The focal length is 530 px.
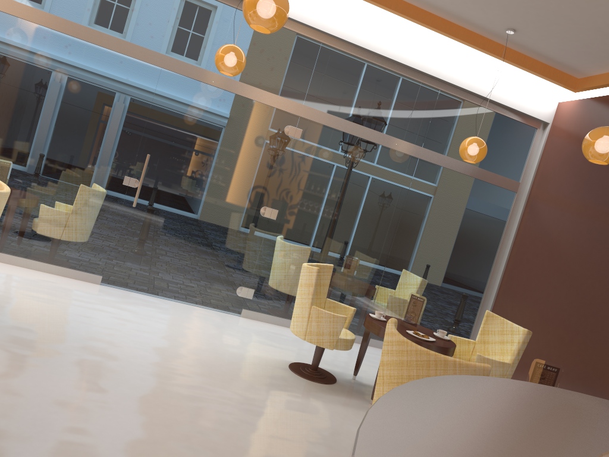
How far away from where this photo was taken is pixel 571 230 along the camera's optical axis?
20.4 feet

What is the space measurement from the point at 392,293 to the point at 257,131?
2.70 m

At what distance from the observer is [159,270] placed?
19.8 feet

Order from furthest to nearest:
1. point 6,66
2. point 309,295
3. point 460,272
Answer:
point 460,272 > point 6,66 > point 309,295

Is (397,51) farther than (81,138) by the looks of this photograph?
Yes

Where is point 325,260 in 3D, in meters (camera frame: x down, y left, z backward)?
(0.40, -0.25, -6.55)

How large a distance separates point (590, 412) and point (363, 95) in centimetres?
506

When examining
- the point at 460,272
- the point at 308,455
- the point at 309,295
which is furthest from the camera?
the point at 460,272

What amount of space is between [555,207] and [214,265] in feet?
14.0

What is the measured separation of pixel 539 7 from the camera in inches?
201

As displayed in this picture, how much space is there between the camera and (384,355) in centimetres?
302

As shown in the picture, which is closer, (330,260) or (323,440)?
(323,440)

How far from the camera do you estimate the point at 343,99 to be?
6.36 m

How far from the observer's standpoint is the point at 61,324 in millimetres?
4351

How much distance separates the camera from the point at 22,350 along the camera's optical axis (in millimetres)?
3629

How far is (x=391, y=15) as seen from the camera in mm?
6056

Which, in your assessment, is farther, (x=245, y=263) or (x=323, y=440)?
(x=245, y=263)

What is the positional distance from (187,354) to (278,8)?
2.87m

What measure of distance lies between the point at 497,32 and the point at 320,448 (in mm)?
4872

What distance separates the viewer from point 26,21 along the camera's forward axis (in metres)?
5.39

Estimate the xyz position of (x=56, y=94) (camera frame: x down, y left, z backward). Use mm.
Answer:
(-1403, 2609, -5543)

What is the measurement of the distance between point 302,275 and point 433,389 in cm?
329

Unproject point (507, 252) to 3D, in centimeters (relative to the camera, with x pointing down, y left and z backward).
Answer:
(33, -275, -716)
